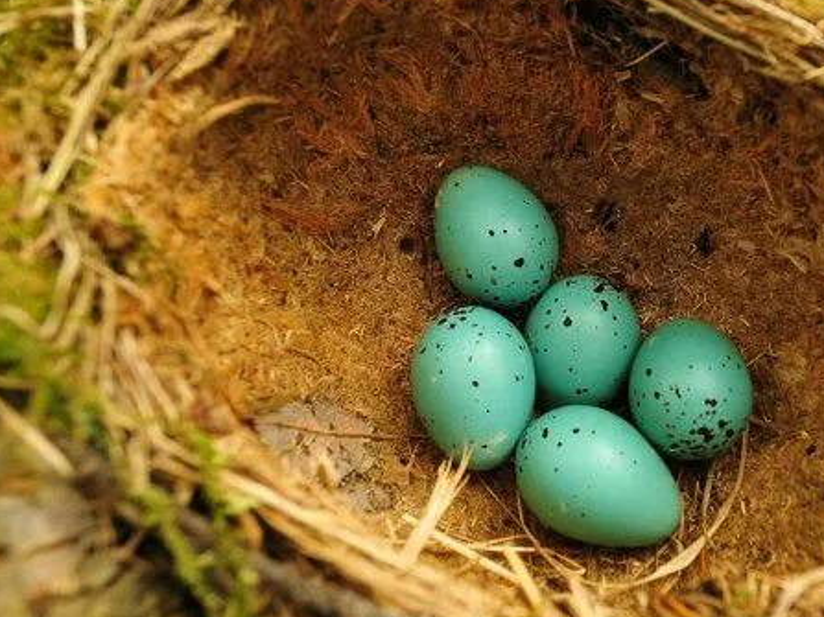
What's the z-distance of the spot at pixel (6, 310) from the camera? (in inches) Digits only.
6.0
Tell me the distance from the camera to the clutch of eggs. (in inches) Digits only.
8.2
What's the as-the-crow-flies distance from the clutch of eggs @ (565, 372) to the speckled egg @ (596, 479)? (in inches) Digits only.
0.9
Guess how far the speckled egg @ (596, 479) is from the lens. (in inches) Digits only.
7.5
